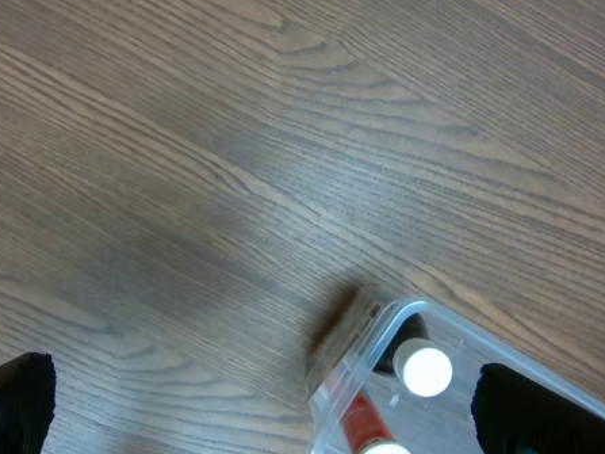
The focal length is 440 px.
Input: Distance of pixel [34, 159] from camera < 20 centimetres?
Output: No
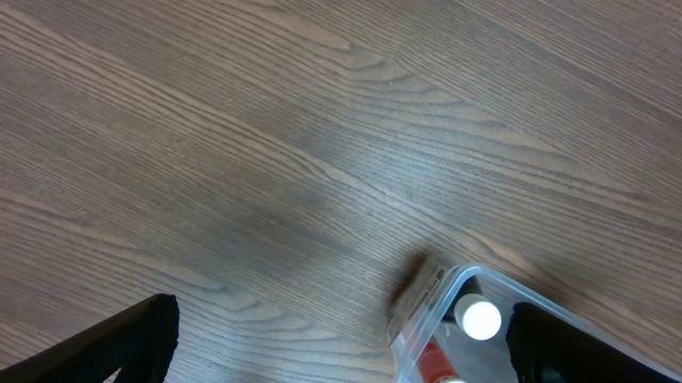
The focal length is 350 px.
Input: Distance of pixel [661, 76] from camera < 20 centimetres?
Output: No
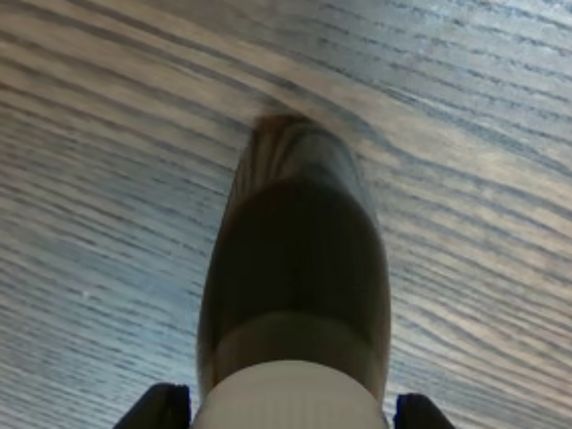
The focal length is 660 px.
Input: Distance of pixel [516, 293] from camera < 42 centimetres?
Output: Yes
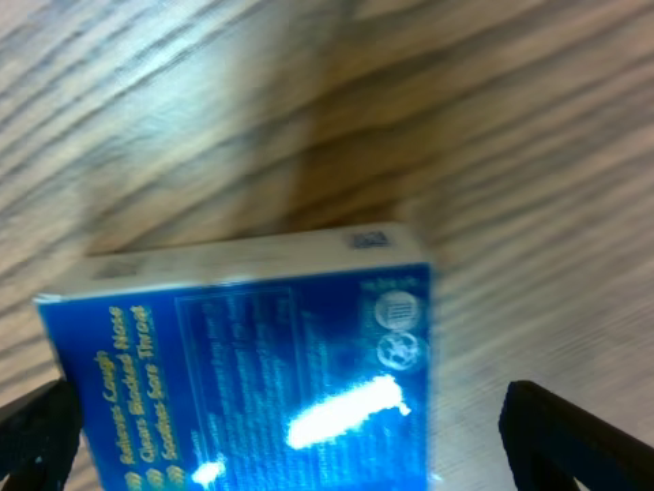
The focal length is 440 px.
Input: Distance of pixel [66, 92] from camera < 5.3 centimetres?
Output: No
